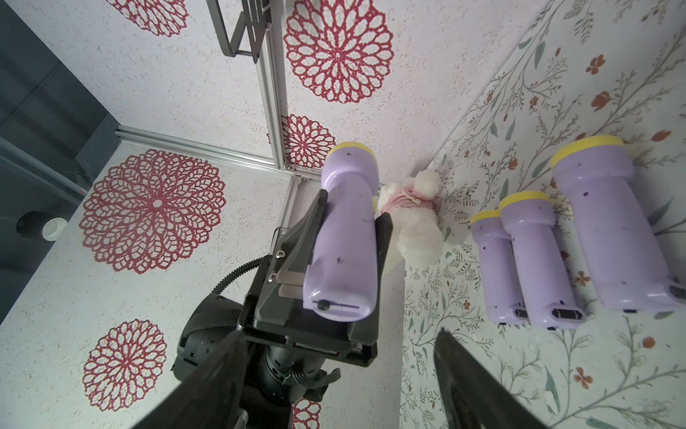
Input: If the end effector should aim straight at the yellow cap @ (598,140), what in-plane move is needed?
Output: 0.206 meters right, 0.049 meters up
Input: What's the approach distance from the fingertips to the yellow cap @ (598,140)?
Output: 0.133 meters
